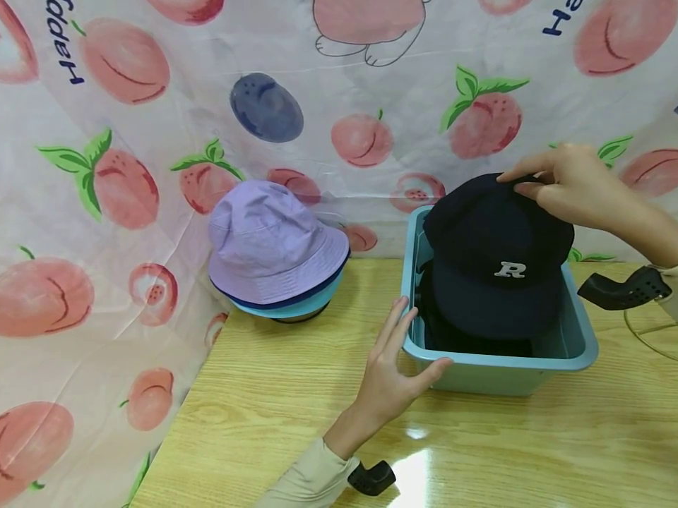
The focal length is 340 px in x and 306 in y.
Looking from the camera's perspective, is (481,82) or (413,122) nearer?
(481,82)

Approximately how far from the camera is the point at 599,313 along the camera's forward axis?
54.2cm

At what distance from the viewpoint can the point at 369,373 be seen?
396 millimetres

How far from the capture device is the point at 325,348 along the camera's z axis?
0.61 m

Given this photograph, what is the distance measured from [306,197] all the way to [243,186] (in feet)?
0.46

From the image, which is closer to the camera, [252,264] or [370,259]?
[252,264]

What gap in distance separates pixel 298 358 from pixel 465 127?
494 mm

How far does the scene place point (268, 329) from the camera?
65.7cm

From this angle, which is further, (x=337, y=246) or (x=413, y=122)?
(x=337, y=246)

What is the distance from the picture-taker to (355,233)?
0.68 meters

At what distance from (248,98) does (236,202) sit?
0.16 m

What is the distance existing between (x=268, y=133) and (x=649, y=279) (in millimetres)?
505

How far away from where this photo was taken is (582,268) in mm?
606

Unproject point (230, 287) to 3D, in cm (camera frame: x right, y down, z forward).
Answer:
(-17.3, 6.0, 56.8)

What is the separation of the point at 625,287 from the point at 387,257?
1.653 ft

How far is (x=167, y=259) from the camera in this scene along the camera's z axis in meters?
0.53

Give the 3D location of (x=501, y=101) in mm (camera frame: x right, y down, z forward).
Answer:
(219, -229, 437)

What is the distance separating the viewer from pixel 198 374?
24.18 inches

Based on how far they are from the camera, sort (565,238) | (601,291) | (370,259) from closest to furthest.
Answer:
(601,291), (565,238), (370,259)

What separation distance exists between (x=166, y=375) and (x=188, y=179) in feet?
1.14

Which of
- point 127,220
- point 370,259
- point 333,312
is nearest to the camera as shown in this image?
point 127,220

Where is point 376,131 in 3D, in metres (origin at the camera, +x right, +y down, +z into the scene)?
(0.056, -0.198, 0.493)

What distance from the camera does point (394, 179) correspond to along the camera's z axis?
555 mm
